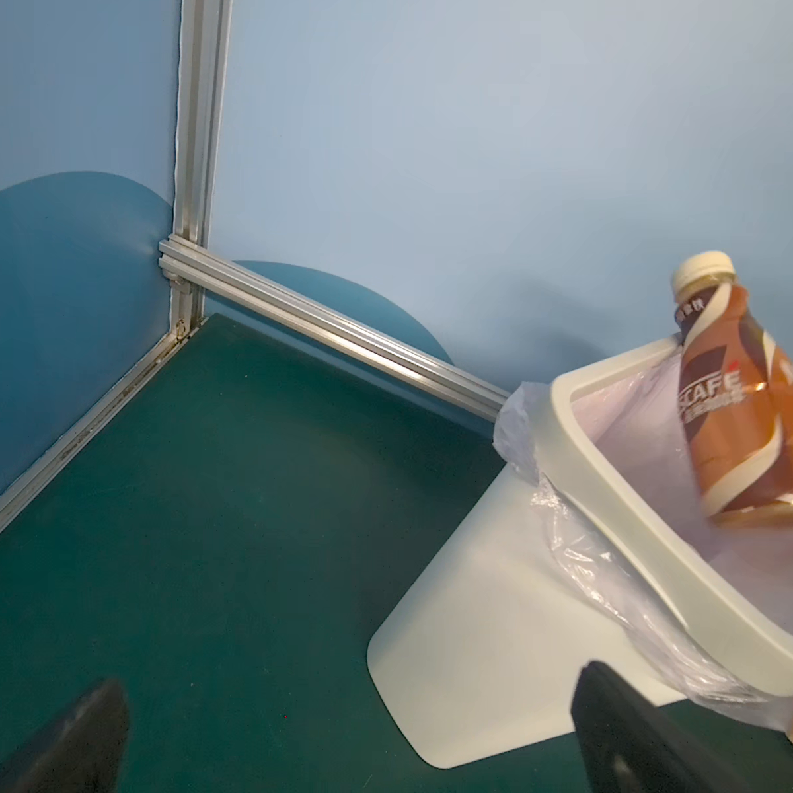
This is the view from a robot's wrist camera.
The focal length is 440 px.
In this image, the depth of the brown bottle at (767, 477) is roughly 217mm.
To line the gripper up with the brown bottle at (767, 477), it needs to move 210mm right.
